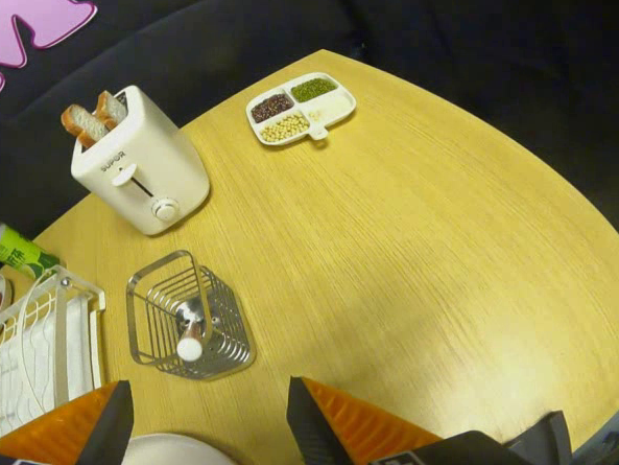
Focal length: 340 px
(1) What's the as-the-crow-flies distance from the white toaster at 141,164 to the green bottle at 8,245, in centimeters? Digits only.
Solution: 27.9
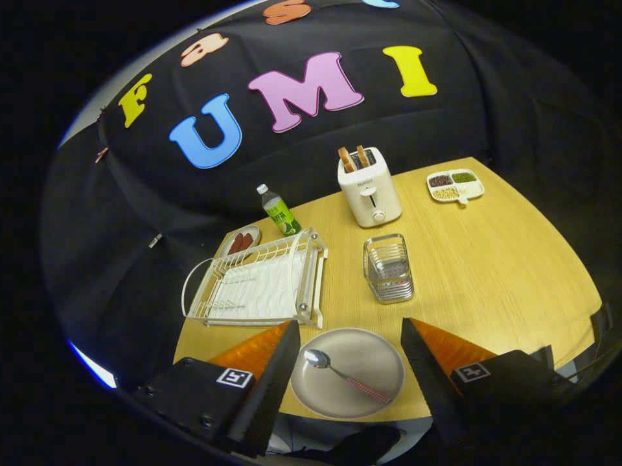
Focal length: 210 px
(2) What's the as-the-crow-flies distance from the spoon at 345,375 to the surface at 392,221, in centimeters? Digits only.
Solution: 41.2
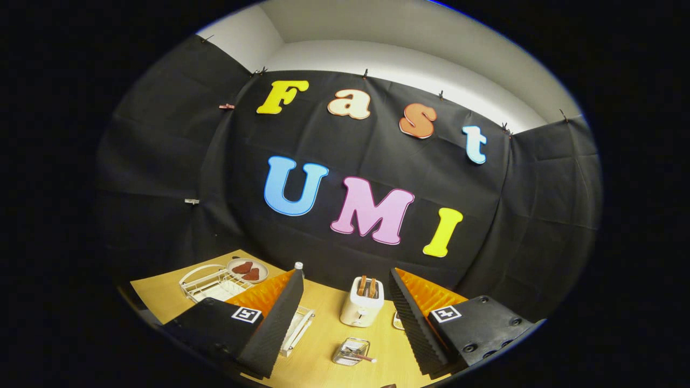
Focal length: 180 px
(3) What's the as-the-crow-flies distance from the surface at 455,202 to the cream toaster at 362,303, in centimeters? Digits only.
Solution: 69.9
